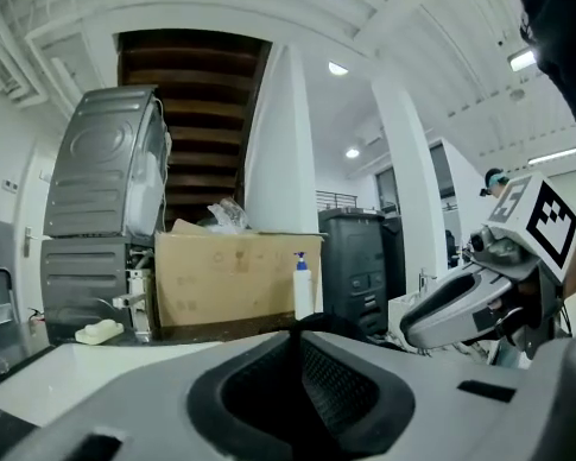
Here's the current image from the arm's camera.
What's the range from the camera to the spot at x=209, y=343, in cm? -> Depth: 35.3cm.
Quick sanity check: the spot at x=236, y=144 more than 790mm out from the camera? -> Yes.
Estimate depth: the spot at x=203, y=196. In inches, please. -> About 88.9in from the camera.
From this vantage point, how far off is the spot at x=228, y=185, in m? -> Looks like 2.184m.
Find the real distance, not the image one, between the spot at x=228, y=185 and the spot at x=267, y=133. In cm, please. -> Around 93.3cm.
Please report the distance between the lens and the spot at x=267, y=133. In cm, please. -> Around 150.0cm.
